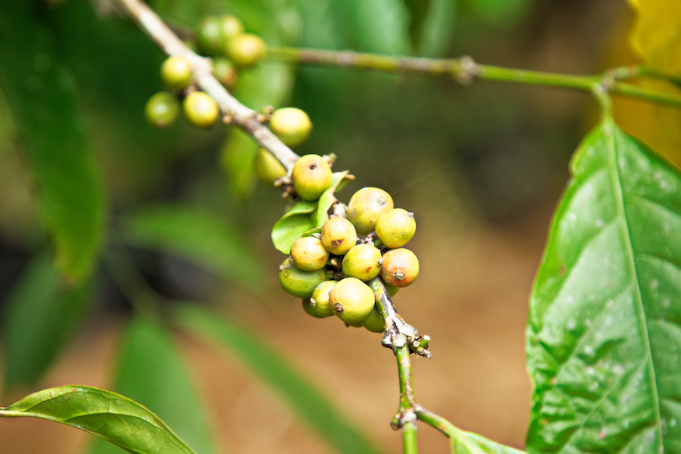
Compute the norm of the vector from the green coffee cherry at x=299, y=279 to the small round fruit at x=351, y=300. Tell me briefly.
Somewhere around 24 millimetres.
Tell me if the green coffee cherry at x=299, y=279 is nearer to the camera than 100 millimetres.
no
Depth of the cluster of coffee berries at x=348, y=250 from the viewer? Tell me briefly.
202 millimetres, roughly.
At what distance from the camera does point x=658, y=349 appear? Tell me briefly.
The camera is 258 millimetres from point x=658, y=349.
Let me know the depth of point x=569, y=312. Tell me briefly.
265 millimetres.
